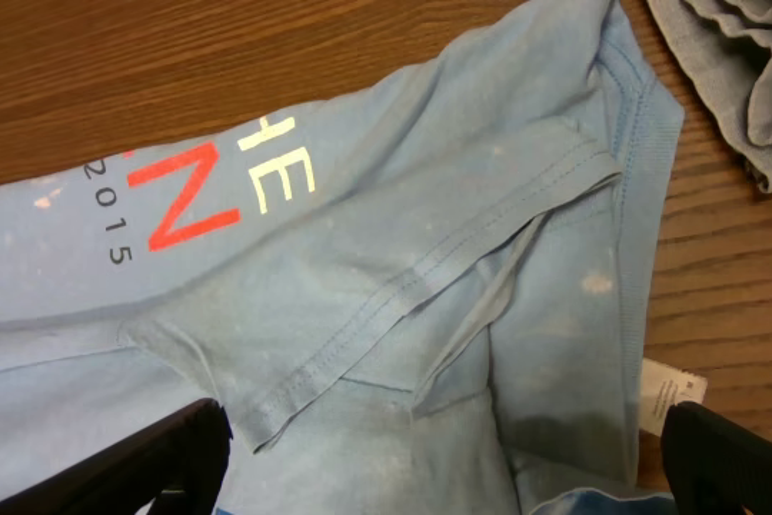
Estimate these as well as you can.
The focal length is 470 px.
Prompt: How far ahead, along the approach direction, is the small white tag seen at (669, 386) from the gripper fingers (millimetres)?
Response: 69 millimetres

Prompt: Operator question: is the small white tag seen at (669, 386) to the gripper's left in this view?
Response: no

